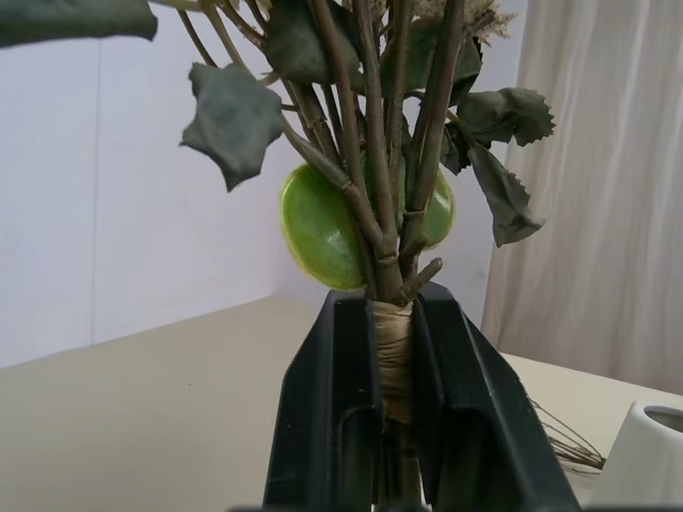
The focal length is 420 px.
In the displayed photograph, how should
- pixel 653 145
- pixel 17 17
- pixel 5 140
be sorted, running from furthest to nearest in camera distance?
pixel 653 145, pixel 5 140, pixel 17 17

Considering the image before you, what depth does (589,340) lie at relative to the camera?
1085 millimetres

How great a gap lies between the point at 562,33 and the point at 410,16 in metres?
1.150

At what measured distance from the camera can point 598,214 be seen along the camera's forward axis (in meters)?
1.015

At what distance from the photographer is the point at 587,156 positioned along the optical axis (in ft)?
3.287

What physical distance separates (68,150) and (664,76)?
1152 millimetres

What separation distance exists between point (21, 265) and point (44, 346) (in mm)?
104

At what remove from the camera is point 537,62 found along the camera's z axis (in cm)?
102.1

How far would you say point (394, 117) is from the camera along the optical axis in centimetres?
8.7

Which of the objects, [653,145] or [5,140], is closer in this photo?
[5,140]

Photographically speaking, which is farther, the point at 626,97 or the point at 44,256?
the point at 626,97

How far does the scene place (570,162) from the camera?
101.9 cm

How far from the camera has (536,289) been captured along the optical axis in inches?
43.87

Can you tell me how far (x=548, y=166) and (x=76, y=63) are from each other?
99.4cm

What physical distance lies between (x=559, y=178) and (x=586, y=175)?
58 mm

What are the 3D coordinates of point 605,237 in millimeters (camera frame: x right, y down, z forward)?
(642, -48, 1019)

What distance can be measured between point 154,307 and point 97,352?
4.25 inches

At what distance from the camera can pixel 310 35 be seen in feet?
0.267

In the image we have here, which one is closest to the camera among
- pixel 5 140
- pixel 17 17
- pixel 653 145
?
pixel 17 17

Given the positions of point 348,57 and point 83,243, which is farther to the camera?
point 83,243

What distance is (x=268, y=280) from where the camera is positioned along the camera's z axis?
0.899m

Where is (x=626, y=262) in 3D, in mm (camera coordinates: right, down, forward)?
(690, 15, 1011)

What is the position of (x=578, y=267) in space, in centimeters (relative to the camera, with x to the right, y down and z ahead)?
(59.8, 2.6, 105.8)
